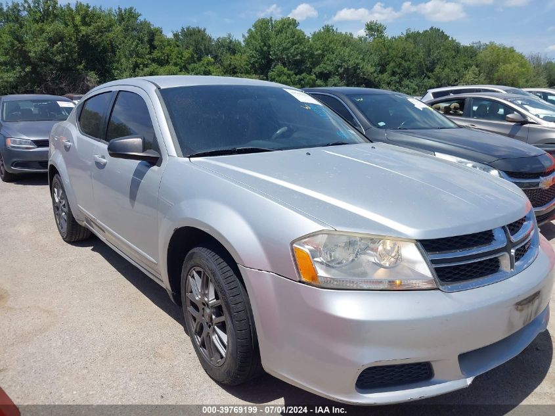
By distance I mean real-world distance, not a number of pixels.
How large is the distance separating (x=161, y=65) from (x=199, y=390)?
186 feet

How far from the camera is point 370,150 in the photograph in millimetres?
3430

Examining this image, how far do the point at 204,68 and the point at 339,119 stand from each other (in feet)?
184

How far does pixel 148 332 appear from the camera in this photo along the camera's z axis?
3332 mm

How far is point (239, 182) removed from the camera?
2.55 meters

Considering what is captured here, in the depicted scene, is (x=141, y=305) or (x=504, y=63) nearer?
(x=141, y=305)

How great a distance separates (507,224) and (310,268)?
107 centimetres

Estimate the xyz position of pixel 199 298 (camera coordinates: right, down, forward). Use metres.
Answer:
(-0.45, 0.52, 2.74)

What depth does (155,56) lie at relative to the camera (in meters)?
53.3

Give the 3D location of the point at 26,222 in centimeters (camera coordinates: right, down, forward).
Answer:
(-326, 19, 615)

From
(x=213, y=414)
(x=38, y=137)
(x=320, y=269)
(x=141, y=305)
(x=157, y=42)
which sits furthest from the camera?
(x=157, y=42)

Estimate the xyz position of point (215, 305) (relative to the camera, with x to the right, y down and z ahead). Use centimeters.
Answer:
(-34, 53, 259)

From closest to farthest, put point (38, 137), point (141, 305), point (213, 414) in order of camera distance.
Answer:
point (213, 414), point (141, 305), point (38, 137)

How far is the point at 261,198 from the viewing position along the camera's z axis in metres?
2.34

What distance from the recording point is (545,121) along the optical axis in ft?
25.2

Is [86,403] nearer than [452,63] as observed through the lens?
Yes

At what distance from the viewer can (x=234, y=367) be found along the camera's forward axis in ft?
8.07

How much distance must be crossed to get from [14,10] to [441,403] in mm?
55268

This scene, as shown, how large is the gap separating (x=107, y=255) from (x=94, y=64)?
141ft

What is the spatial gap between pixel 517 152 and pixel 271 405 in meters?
3.98

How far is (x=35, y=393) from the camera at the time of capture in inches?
105

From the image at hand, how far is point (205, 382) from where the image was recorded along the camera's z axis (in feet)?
9.09
